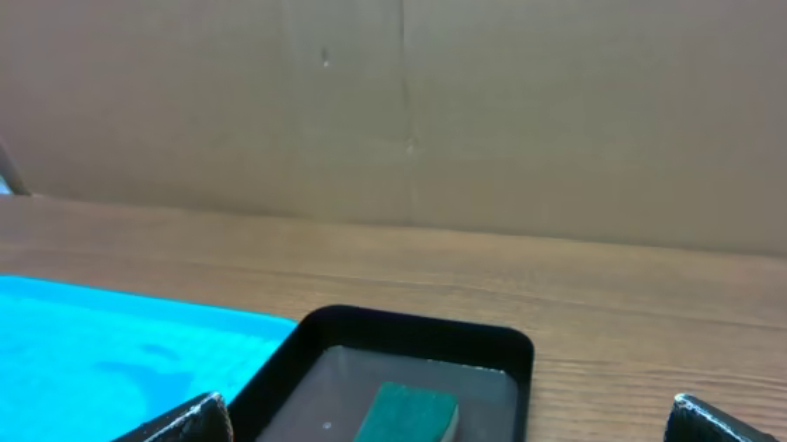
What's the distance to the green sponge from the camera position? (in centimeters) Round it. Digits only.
28

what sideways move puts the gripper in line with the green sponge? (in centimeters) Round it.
2 to the left

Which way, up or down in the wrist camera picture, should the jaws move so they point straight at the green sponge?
down

